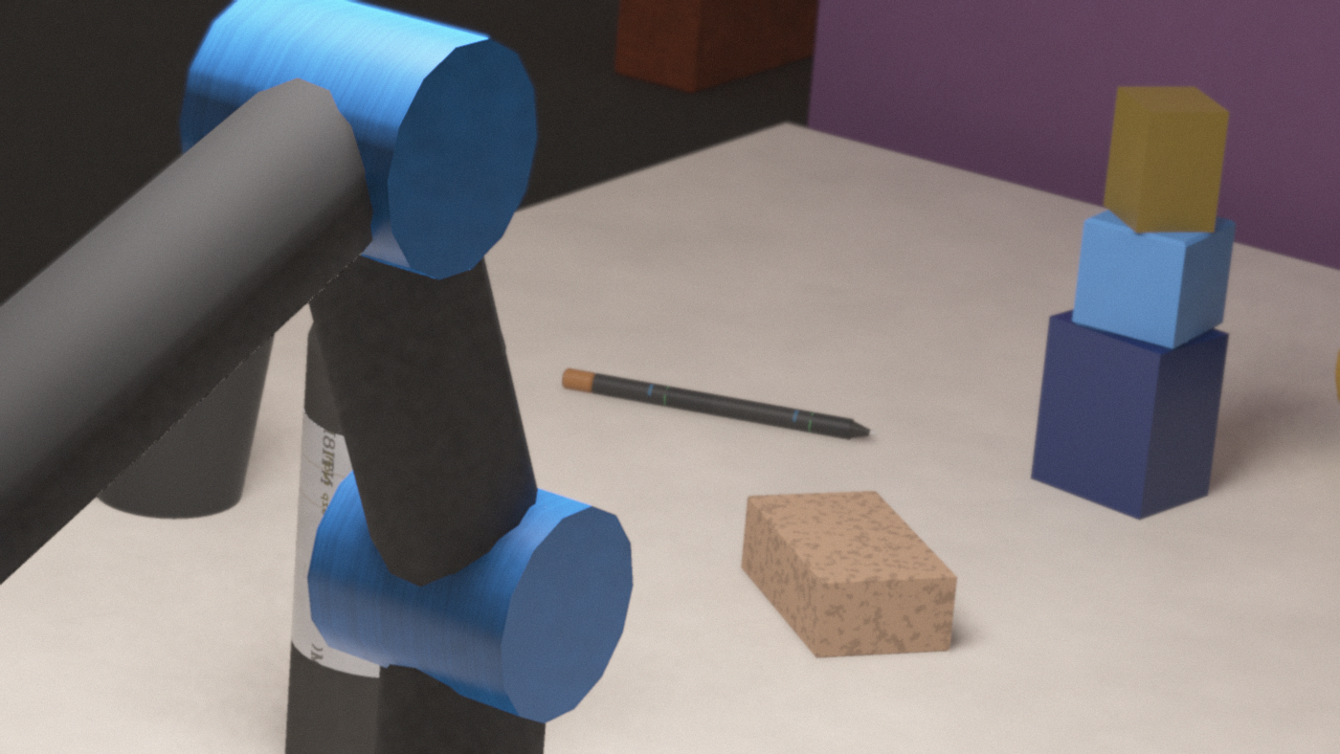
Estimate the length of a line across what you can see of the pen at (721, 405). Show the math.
True span ≈ 12.6 cm
Edges: (562, 377), (875, 433)
Span in pixels = √((875 − 562)² + (433 − 377)²) = 318 px
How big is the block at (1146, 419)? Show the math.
True span ≈ 6.7 cm
Edges: (1038, 405), (1216, 429)
Span in pixels = √((1216 − 1038)² + (429 − 405)²) = 180 px
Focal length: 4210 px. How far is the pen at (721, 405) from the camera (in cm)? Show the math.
Distance from the camera = focal length × true span / span in pixels = 4210 × 12.6 / 318 = 166.8 cm
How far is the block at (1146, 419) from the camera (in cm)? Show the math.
Distance from the camera = focal length × true span / span in pixels = 4210 × 6.7 / 180 = 156.7 cm
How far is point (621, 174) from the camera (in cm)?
430.8
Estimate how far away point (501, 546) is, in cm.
110.6
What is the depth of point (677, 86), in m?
4.623
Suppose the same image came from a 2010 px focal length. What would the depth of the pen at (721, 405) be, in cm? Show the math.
Distance from the camera = focal length × true span / span in pixels = 2010 × 12.6 / 318 = 79.6 cm
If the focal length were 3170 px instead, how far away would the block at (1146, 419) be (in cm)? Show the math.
Distance from the camera = focal length × true span / span in pixels = 3170 × 6.7 / 180 = 118.0 cm
